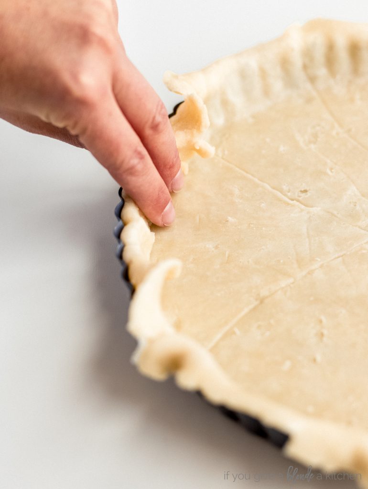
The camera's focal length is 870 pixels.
Input: How far is it from the tart pan located at column 228, row 412 over to the spot at column 119, row 119? Round it. Say it as you would aloud.
Output: Seven inches
Input: The tart pan is how far from the camera? Round it. Say it as you would aloud.
Output: Eighteen inches
Input: distance camera the spot at column 203, row 88
Round it. Say it as you would aloud.
Output: Twenty-four inches
Input: Tell me how far into the scene the spot at column 308, row 212 sits, measured from the camera. Round it. Say it as you would aloud.
Output: Twenty-two inches
Input: How far does the camera sit from the spot at column 247, row 256? Round it. Say it as you would aloud.
Output: Twenty inches
